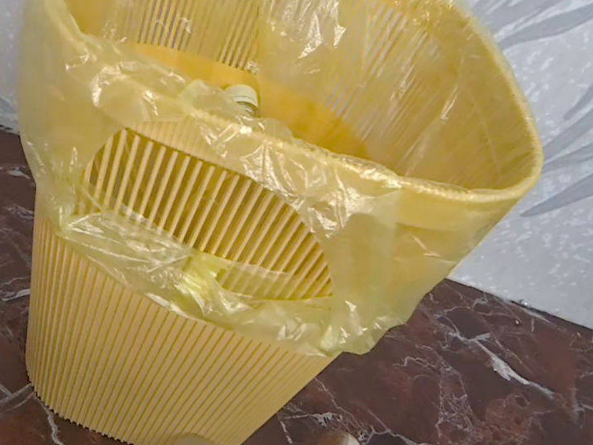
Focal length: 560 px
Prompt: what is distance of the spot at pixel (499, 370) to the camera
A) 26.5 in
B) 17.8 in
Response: A) 26.5 in

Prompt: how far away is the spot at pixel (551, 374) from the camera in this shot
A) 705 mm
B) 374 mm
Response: A) 705 mm

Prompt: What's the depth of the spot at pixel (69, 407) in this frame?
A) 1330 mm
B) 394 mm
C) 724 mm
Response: B) 394 mm

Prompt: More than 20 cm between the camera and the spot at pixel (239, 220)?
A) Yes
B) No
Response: A) Yes

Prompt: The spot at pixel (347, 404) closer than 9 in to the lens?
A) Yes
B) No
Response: B) No

